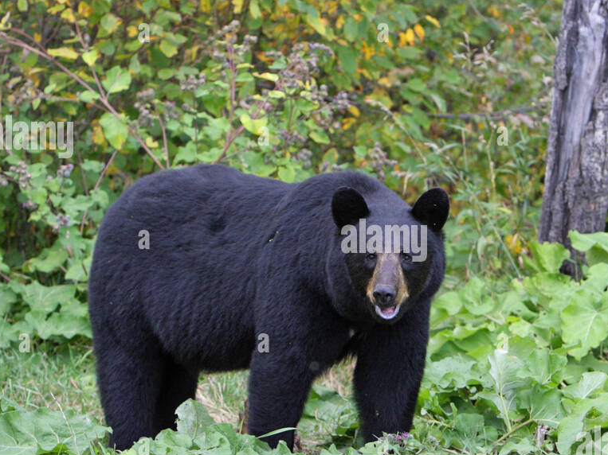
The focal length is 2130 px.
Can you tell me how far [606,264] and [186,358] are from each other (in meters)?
2.92

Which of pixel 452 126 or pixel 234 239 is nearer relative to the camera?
pixel 234 239

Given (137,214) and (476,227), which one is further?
(476,227)

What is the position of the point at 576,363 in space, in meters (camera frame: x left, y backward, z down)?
(-1.41, -10.97, 0.70)

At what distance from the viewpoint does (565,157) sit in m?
12.6

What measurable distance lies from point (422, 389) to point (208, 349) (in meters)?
1.32

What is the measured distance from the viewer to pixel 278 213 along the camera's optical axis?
9.44m

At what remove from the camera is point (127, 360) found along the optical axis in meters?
10.0

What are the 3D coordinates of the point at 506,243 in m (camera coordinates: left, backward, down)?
(-1.29, -13.51, 0.10)

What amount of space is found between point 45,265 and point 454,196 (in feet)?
8.78

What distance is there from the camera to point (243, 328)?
9470mm

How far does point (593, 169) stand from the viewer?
1249 cm

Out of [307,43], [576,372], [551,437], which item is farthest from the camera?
[307,43]

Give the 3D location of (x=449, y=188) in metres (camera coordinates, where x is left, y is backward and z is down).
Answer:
(-1.12, -16.29, -0.30)

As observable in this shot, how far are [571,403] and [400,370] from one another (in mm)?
804

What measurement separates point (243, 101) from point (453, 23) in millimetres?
4385

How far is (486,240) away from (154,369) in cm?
383

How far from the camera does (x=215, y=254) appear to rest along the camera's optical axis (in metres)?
9.67

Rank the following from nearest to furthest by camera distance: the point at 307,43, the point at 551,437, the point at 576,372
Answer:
the point at 551,437, the point at 576,372, the point at 307,43

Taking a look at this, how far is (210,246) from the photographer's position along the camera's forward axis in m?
9.73

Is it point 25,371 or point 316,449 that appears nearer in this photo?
point 316,449

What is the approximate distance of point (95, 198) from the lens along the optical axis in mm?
13026

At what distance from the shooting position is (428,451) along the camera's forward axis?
29.8 ft
